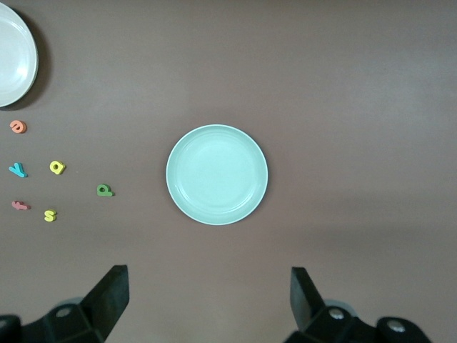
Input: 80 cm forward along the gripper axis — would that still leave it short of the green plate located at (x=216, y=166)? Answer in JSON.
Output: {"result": false}
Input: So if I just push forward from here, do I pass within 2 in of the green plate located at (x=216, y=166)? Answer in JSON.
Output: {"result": true}
